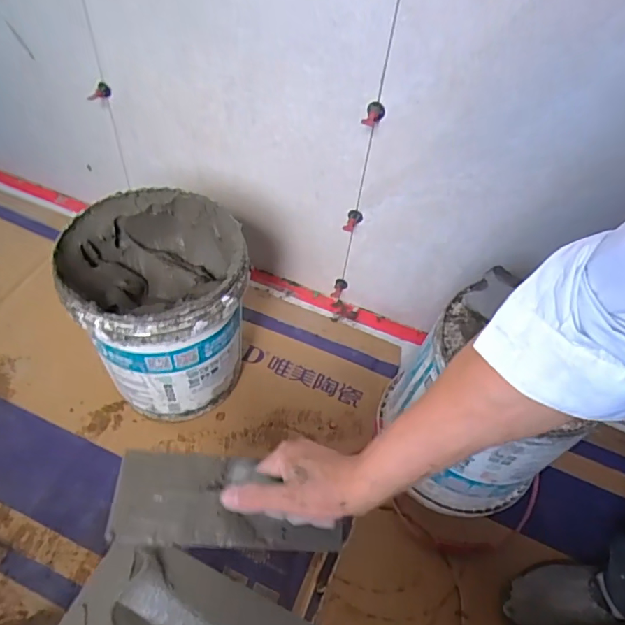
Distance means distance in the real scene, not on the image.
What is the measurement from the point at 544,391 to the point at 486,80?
22.19 inches

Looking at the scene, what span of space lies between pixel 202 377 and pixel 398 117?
0.58 metres

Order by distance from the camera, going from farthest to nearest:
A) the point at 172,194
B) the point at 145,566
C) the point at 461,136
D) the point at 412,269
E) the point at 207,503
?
1. the point at 412,269
2. the point at 172,194
3. the point at 461,136
4. the point at 207,503
5. the point at 145,566

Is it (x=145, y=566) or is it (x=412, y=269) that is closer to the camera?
(x=145, y=566)

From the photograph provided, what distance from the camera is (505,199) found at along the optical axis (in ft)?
2.92

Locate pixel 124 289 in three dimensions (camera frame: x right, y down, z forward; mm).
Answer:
(-331, -40, 877)

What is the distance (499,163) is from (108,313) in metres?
0.67

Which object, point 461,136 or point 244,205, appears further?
point 244,205

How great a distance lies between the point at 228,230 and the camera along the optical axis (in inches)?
36.01

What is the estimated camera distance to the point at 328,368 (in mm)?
1129

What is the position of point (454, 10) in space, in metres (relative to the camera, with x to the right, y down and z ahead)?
(0.203, -0.431, 0.709)

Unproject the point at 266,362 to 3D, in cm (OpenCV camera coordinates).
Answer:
(-10.4, 11.4, 113.3)

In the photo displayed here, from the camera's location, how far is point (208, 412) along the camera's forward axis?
1045mm

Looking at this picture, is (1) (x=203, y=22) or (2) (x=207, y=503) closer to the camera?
(2) (x=207, y=503)

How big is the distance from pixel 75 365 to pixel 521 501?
3.196ft

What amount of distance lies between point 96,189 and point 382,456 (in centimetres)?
119.5

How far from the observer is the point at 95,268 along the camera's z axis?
2.901 feet

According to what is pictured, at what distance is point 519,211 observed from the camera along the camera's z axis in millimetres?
896

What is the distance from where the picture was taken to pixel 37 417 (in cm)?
101.8

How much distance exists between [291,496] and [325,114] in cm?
69.5

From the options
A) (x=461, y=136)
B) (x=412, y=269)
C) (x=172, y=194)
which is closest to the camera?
(x=461, y=136)

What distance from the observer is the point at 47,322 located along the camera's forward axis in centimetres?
116.6

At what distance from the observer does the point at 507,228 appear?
930mm
